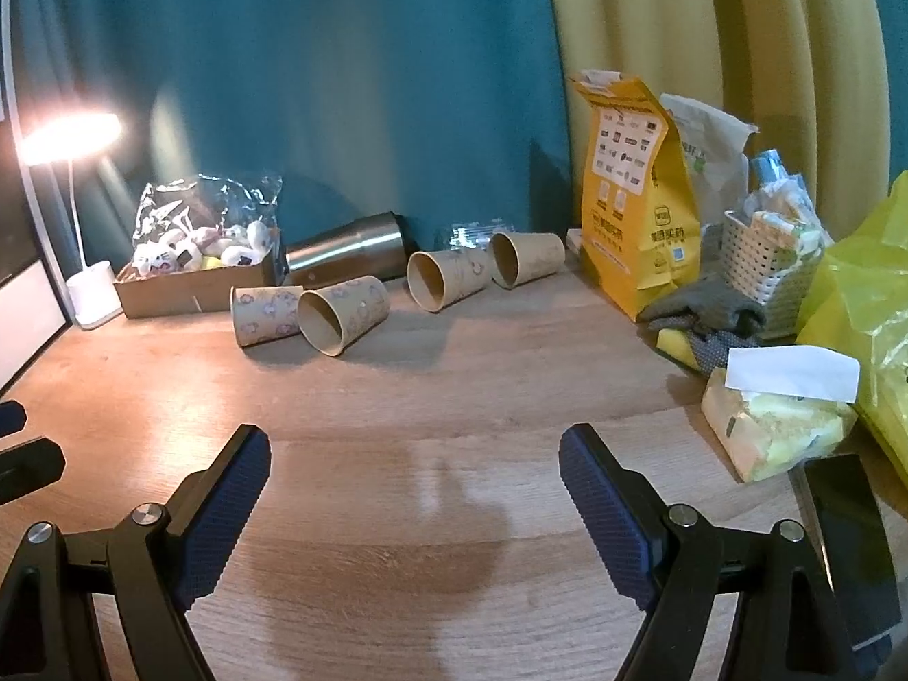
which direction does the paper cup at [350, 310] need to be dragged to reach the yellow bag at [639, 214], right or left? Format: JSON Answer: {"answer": "right"}
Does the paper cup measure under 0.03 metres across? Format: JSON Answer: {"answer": false}
